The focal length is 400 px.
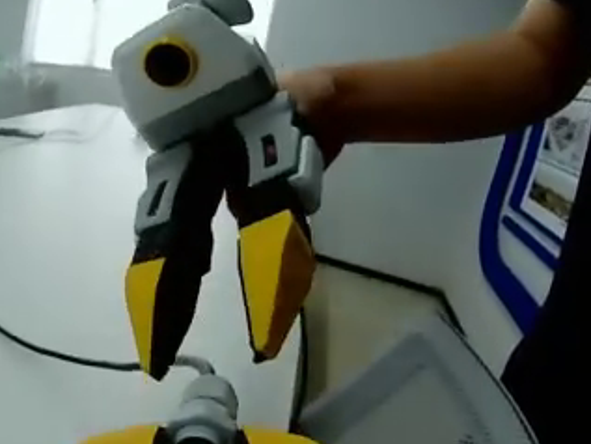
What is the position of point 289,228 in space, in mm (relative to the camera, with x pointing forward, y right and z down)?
(142, -2, 2)

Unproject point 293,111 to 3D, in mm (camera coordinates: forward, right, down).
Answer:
(187, 1, -53)

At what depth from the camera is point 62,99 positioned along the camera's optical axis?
2.386 metres

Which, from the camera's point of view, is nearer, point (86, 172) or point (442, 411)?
point (442, 411)

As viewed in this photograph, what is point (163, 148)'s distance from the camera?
20.5 cm

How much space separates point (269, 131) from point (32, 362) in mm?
312

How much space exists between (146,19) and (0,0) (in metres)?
1.333

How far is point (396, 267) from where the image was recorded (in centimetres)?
260.5

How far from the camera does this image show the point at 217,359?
0.395 metres

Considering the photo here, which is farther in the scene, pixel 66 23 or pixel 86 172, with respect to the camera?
pixel 66 23

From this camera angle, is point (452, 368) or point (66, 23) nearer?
point (452, 368)

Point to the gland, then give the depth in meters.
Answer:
(202, 407), 0.104 meters

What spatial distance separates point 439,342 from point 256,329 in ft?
0.687

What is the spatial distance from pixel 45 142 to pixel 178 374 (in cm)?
97.5

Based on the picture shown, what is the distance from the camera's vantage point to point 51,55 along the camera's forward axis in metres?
2.325

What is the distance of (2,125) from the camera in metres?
1.069

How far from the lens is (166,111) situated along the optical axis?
0.186 metres

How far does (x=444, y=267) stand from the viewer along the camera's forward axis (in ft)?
8.462
